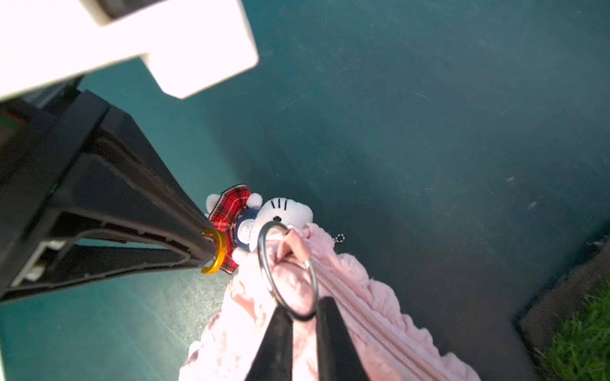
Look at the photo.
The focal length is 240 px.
Query: What's the camera depth reading for the surface at x=340, y=108? Reply in plain English.
Result: The camera is 243 mm from the surface at x=340, y=108.
Query: What's the camera depth reading for the surface at x=566, y=137? Reply in plain English.
Result: The camera is 215 mm from the surface at x=566, y=137.
Query: What's the camera depth reading for the surface at x=501, y=33? Reply in plain English.
Result: The camera is 247 mm from the surface at x=501, y=33.
Query: What's the camera depth reading for the surface at x=495, y=301? Reply in plain English.
Result: The camera is 189 mm from the surface at x=495, y=301.
Query: What's the camera depth reading for the surface at x=149, y=200? Reply in plain English.
Result: The camera is 96 mm from the surface at x=149, y=200.
Query: What's the camera depth reading for the surface at x=541, y=42? Reply in plain English.
Result: The camera is 240 mm from the surface at x=541, y=42.
Query: Report the point-to-point distance between the surface at x=340, y=108 and the surface at x=149, y=200. Reply in plain English.
Result: roughly 196 mm
Query: Depth of the surface at x=489, y=179 from the viewer? Reply in plain English.
Result: Roughly 212 mm from the viewpoint.
